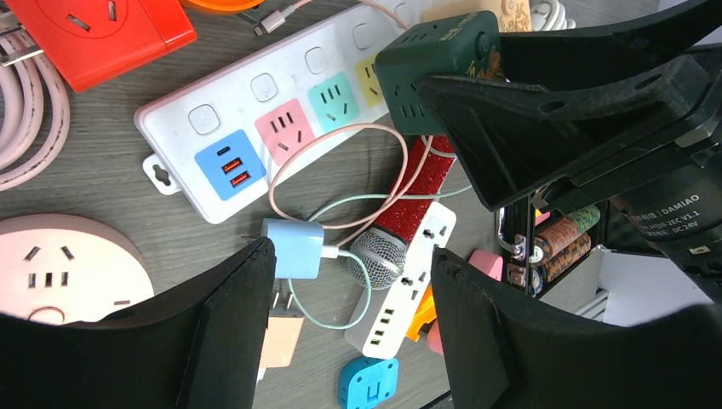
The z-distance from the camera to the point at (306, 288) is 12.6 inches.
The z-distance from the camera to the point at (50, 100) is 7.5 inches.
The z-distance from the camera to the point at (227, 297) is 3.6 inches.
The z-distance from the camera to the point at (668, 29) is 6.5 inches.
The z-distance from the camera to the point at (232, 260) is 4.5 inches.
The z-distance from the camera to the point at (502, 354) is 3.0 inches.
